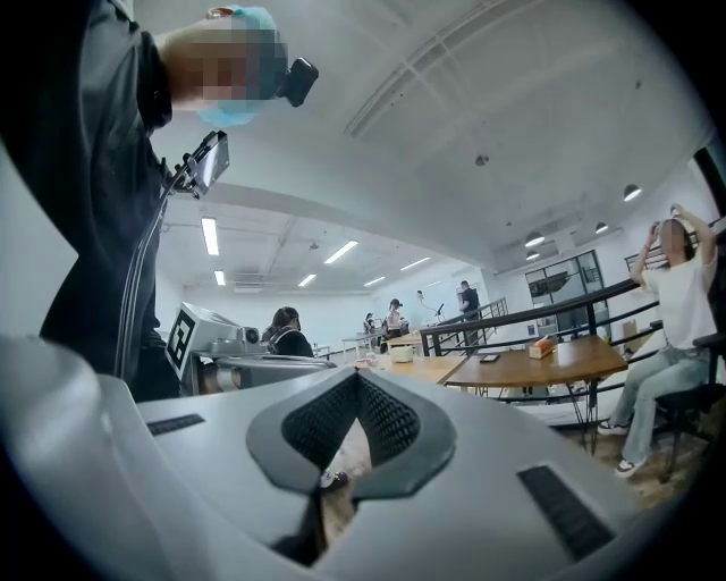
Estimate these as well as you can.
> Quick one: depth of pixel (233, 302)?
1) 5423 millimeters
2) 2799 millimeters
1
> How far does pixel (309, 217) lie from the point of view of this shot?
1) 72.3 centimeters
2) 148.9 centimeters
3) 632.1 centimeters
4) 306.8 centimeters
2
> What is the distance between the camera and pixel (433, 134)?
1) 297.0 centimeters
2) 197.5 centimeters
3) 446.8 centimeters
2
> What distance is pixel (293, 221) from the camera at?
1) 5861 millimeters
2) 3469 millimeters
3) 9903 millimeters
2
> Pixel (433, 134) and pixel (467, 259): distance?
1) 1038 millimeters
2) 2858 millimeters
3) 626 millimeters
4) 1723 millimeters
2
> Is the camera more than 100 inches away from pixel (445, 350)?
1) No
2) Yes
1
